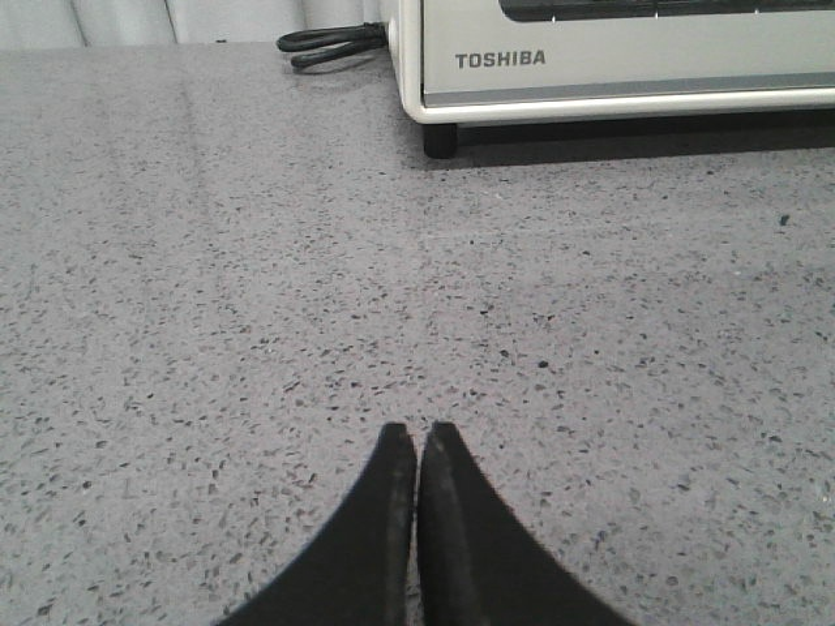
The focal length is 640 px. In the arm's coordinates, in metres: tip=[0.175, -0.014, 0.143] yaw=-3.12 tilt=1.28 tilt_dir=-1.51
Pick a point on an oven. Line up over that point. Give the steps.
Oven: pixel (626, 59)
Going straight down, the gripper lands at: (437, 588)
Gap right in the image ~ 0.092 m
Gap up in the image ~ 0.211 m
Image right, in the arm's axes = (cos(yaw), sin(yaw)) = (cos(-3.12), sin(-3.12)) = (-1.000, -0.022)
Image up, in the arm's axes = (-sin(yaw), cos(yaw)) = (0.022, -1.000)
Move = gap right * image right + gap up * image up = 0.092 * (-1.000, -0.022) + 0.211 * (0.022, -1.000) = (-0.087, -0.213) m
New position = tip + move = (0.175, -0.014) + (-0.087, -0.213) = (0.088, -0.227) m
Length of the move = sqrt((-0.087)**2 + (-0.213)**2) = 0.230 m
Lined up already (within 0.02 m)? 0.230 >= 0.02, so no
